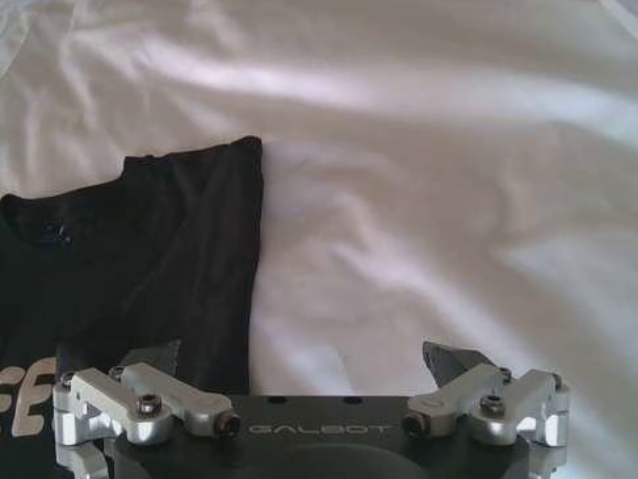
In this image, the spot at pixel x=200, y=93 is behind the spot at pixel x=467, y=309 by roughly 26 cm.
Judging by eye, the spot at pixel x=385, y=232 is 30 cm from the camera.
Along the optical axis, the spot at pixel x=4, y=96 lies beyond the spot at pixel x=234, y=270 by 43 cm.
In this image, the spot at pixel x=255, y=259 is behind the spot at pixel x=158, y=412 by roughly 21 cm.
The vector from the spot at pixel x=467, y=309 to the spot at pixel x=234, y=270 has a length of 15 cm.
